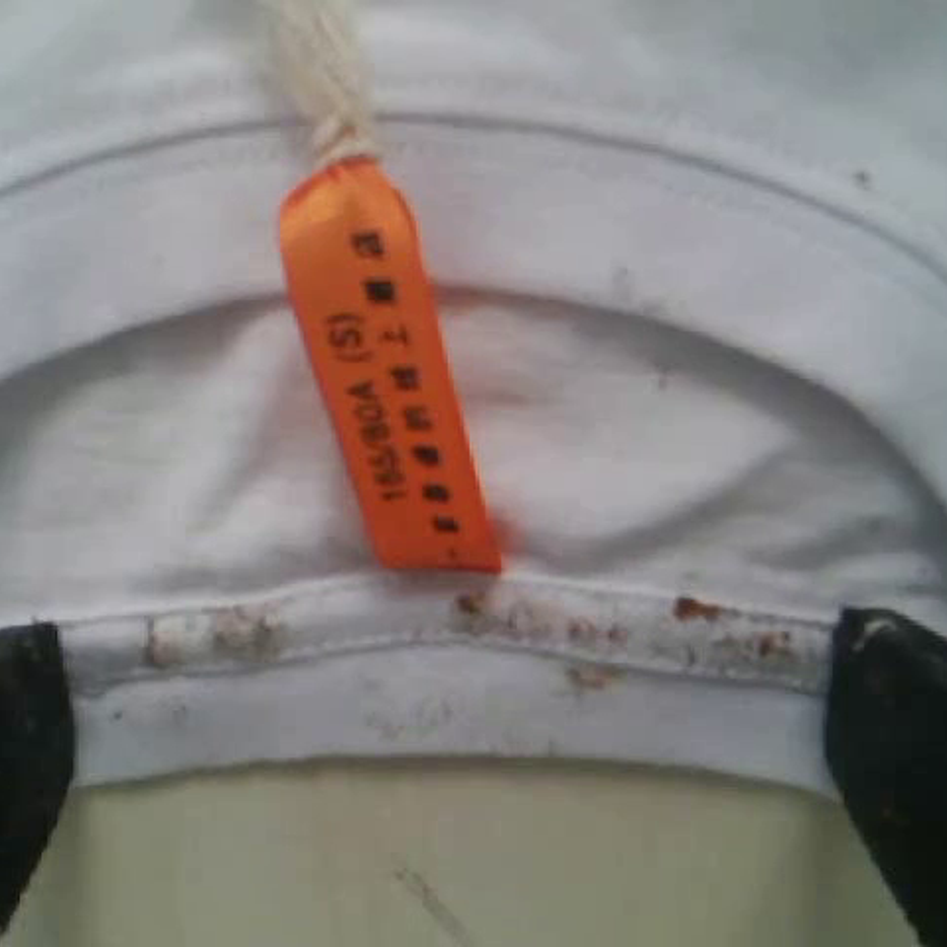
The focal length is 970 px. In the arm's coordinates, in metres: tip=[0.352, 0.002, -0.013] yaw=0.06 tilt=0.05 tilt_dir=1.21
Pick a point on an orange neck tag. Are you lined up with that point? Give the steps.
Orange neck tag: at (387, 364)
Going straight down, the gripper lands at: (447, 683)
Error right in the image ≈ -0.006 m
Error up in the image ≈ 0.044 m
Image right, in the arm's axes = (cos(yaw), sin(yaw)) = (cos(0.06), sin(0.06)) = (0.998, 0.060)
Image up, in the arm's axes = (-sin(yaw), cos(yaw)) = (-0.060, 0.998)
Move = error right × image right + error up × image up = -0.006 × (0.998, 0.060) + 0.044 × (-0.060, 0.998) = (-0.009, 0.044) m
New position = tip + move = (0.352, 0.002) + (-0.009, 0.044) = (0.343, 0.046) m
Distance to move = √((-0.009)² + 0.044²) = 0.045 m
Lined up (within 0.02 m)? 0.045 ≥ 0.02, so no
